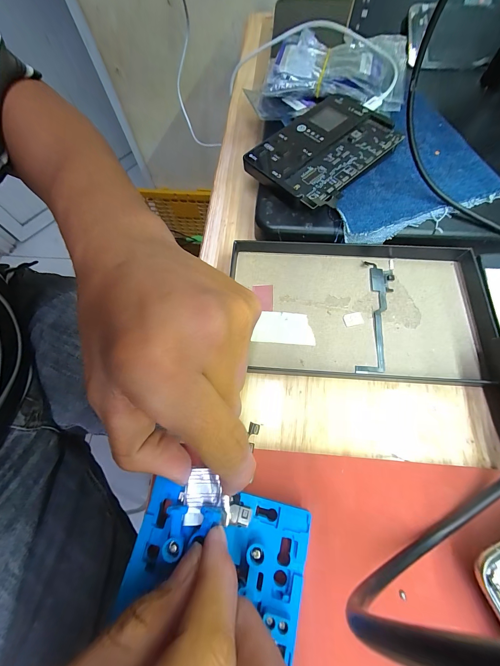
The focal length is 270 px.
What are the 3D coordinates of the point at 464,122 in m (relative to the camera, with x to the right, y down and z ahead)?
(0.201, -0.197, 0.246)

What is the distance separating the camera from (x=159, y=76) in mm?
496

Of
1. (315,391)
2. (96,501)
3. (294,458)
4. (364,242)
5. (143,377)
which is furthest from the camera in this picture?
(96,501)

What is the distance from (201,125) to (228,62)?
0.14 m

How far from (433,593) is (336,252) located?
0.20 meters

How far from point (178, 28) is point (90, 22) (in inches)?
5.72

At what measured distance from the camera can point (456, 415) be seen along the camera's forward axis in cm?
16.3

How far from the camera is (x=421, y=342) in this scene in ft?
0.58

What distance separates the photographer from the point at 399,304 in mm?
188

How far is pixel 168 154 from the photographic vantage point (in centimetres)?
59.8

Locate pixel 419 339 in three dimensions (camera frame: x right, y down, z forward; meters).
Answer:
(0.114, 0.004, 0.178)

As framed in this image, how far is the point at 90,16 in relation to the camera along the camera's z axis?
42.9 cm

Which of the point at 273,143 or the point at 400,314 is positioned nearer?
the point at 400,314

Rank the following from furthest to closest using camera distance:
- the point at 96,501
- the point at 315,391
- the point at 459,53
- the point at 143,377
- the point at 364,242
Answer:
the point at 96,501, the point at 459,53, the point at 364,242, the point at 315,391, the point at 143,377

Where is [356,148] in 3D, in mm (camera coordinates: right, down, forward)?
(81, -140, 201)

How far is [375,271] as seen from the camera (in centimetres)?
19.9

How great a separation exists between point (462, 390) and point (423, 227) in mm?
114

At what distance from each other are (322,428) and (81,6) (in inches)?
27.48

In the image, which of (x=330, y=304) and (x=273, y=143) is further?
(x=273, y=143)

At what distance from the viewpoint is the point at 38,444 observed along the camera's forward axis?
1.101ft

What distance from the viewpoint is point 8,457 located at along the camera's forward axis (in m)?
0.30

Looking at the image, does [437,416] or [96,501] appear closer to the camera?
[437,416]

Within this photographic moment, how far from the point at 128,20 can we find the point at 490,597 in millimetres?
757
